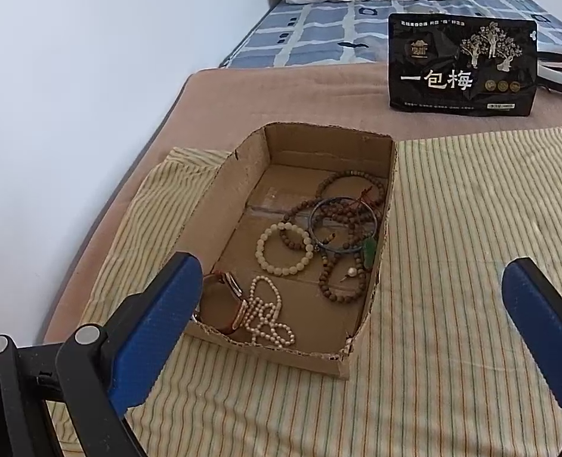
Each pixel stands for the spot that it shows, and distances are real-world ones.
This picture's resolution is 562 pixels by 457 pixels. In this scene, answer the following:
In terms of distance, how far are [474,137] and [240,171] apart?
31.4 centimetres

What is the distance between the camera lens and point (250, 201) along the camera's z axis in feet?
1.393

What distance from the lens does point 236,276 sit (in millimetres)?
362

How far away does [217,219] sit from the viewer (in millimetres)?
379

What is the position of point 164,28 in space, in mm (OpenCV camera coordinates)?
(-228, -345, 577)

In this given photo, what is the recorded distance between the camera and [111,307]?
1.198 ft

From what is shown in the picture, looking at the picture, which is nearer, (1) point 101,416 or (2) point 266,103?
(1) point 101,416

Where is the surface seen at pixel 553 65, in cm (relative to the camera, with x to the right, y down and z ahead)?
(56.0, -31.9, 55.2)

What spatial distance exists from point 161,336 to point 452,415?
0.246 m

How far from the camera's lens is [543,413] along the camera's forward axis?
211 mm

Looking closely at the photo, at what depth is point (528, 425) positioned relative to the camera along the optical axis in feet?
0.691

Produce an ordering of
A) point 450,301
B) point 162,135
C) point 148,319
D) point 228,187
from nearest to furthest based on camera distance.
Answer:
point 148,319 < point 450,301 < point 228,187 < point 162,135

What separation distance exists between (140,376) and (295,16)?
1.157m

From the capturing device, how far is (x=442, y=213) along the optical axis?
371mm

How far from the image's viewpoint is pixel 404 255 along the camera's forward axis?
0.349 meters

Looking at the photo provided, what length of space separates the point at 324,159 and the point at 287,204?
0.242 ft

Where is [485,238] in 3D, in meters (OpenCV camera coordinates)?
(0.206, 0.017, 0.336)

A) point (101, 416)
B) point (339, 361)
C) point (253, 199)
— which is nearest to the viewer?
point (101, 416)

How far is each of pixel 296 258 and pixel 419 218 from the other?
5.41 inches

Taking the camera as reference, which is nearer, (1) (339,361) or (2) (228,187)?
(1) (339,361)

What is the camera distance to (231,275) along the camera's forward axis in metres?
0.344

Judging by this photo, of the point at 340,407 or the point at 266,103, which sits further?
the point at 266,103

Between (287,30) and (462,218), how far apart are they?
31.93 inches
